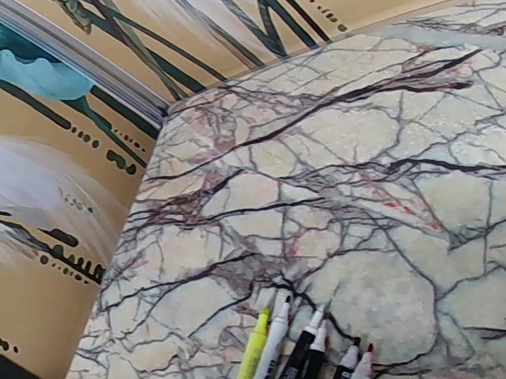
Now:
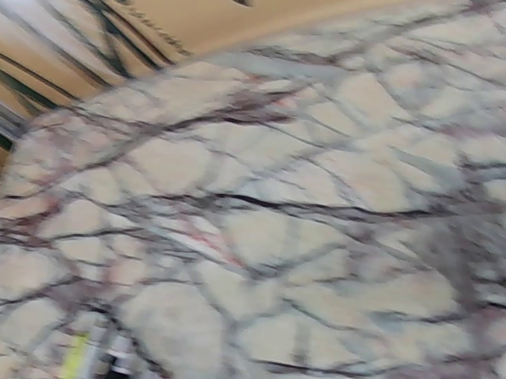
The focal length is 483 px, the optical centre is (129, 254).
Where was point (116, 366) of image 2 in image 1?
[312, 343]
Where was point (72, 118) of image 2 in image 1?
[226, 96]
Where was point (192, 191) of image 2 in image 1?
[377, 158]
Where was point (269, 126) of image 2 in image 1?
[447, 92]
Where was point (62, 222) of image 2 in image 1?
[227, 198]
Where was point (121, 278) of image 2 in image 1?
[305, 250]
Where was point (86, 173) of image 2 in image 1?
[252, 147]
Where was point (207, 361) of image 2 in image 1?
[413, 331]
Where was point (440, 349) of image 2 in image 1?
out of view
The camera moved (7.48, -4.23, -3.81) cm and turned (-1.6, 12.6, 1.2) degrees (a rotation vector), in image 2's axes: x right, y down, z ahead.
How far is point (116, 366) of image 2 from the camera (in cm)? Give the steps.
Match in image 1: (312, 343)
Lens distortion: too large to triangulate
Depth by eye ≈ 42.6 cm
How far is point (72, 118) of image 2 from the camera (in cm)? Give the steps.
Match in image 1: (226, 96)
Lens distortion: too large to triangulate
Depth by eye ≈ 69.9 cm
